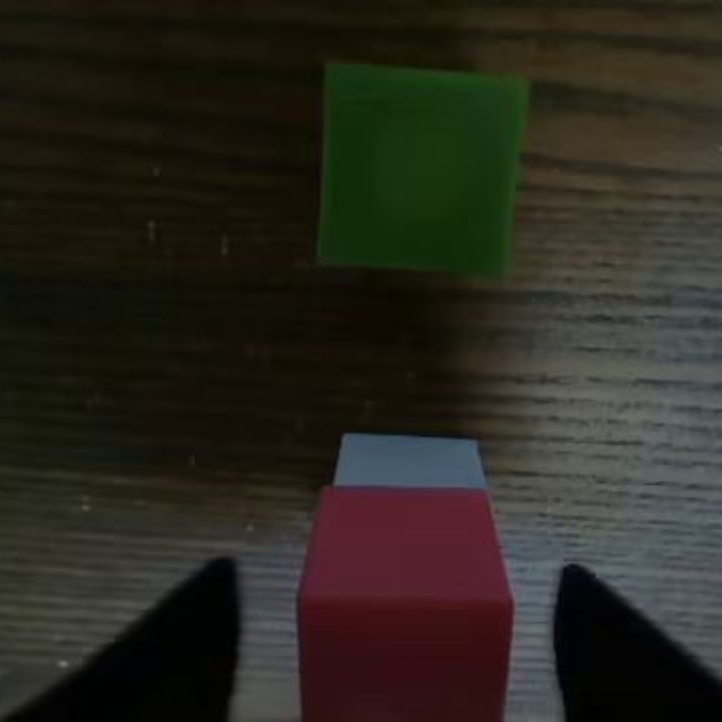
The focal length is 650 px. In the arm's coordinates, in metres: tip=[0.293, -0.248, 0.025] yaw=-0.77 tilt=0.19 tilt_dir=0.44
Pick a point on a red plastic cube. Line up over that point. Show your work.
Red plastic cube: pixel (404, 612)
Going straight down, the gripper lands at: (390, 603)
Offset right in the image ≈ 0.002 m
Offset up in the image ≈ 0.011 m
Image right, in the arm's axes = (cos(yaw), sin(yaw)) = (cos(-0.77), sin(-0.77)) = (0.718, -0.696)
Image up, in the arm's axes = (-sin(yaw), cos(yaw)) = (0.696, 0.718)
Move = offset right · image right + offset up · image up = 0.002 · (0.718, -0.696) + 0.011 · (0.696, 0.718) = (0.009, 0.007) m
New position = tip + move = (0.293, -0.248) + (0.009, 0.007) = (0.302, -0.241) m
Distance to move = √(0.009² + 0.007²) = 0.011 m
Already lined up (within 0.02 m)? 0.011 < 0.02, so yes
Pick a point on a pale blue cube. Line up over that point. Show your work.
Pale blue cube: pixel (410, 464)
Going straight down, the gripper lands at: (390, 603)
Offset right in the image ≈ 0.004 m
Offset up in the image ≈ 0.012 m
Image right, in the arm's axes = (cos(yaw), sin(yaw)) = (cos(-0.77), sin(-0.77)) = (0.718, -0.696)
Image up, in the arm's axes = (-sin(yaw), cos(yaw)) = (0.696, 0.718)
Move = offset right · image right + offset up · image up = 0.004 · (0.718, -0.696) + 0.012 · (0.696, 0.718) = (0.011, 0.006) m
New position = tip + move = (0.293, -0.248) + (0.011, 0.006) = (0.304, -0.242) m
Distance to move = √(0.011² + 0.006²) = 0.013 m
Already lined up (within 0.02 m)? 0.013 < 0.02, so yes
